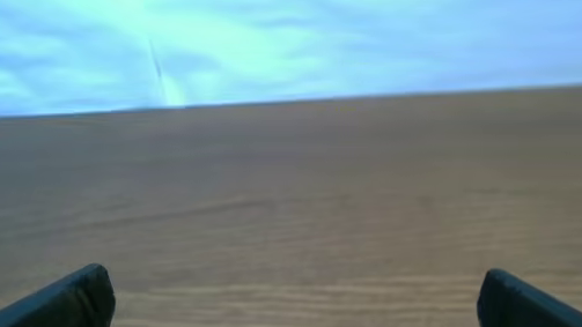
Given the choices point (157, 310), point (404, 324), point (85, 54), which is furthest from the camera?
point (85, 54)

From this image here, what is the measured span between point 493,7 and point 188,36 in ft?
1.543

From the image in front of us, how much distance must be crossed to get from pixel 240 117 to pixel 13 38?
1.250 ft

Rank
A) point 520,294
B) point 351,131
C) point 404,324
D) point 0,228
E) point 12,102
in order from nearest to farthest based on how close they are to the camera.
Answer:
1. point 520,294
2. point 404,324
3. point 0,228
4. point 351,131
5. point 12,102

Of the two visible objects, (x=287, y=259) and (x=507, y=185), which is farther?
(x=507, y=185)

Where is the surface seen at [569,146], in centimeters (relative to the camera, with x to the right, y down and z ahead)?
(36.7, -2.3, 49.2)

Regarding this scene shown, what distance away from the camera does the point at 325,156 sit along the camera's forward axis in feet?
1.680

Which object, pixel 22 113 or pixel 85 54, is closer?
pixel 85 54

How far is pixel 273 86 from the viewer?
0.650 m

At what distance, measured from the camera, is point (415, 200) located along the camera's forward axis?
427 mm

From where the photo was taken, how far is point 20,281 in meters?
0.368

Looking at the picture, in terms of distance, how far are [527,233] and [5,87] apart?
808mm

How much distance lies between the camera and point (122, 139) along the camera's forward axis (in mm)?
589

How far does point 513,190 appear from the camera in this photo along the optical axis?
428 millimetres

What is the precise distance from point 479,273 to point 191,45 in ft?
1.696

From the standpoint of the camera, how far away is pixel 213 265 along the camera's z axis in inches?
14.52

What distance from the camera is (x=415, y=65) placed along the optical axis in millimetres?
624

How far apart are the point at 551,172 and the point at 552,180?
0.017 m

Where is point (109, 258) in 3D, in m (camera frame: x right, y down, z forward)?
(-0.186, 0.097, 0.386)

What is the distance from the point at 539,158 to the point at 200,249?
427mm

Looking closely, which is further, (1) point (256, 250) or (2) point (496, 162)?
(2) point (496, 162)

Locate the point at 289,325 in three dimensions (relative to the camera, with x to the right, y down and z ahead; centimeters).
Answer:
(-0.1, 13.4, 31.0)

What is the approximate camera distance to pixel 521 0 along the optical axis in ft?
1.848
